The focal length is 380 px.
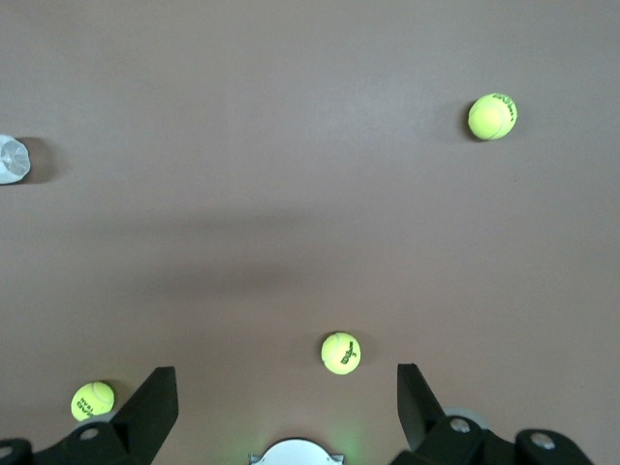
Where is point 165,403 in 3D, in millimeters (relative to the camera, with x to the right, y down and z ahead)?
(-57, 65, 143)

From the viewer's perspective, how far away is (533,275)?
0.65 metres

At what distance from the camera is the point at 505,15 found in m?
0.56

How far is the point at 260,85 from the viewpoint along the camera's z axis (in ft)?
1.95

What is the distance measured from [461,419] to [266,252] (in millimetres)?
562

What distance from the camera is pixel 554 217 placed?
628 millimetres

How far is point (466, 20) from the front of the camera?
0.57 meters

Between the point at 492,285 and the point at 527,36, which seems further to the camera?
the point at 492,285

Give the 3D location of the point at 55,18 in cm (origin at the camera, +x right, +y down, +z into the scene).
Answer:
(-39.9, -33.5, 57.8)

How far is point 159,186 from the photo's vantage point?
0.63 m

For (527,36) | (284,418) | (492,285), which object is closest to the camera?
(527,36)

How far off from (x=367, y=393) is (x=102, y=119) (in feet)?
2.20

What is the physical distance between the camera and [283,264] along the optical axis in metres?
0.66

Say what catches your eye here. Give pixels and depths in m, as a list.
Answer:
- tennis ball [340, 353]: 0.629 m

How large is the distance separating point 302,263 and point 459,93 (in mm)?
377

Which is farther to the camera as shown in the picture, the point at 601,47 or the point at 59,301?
the point at 59,301

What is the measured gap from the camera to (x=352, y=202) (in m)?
0.63

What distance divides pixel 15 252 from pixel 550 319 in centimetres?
96.2
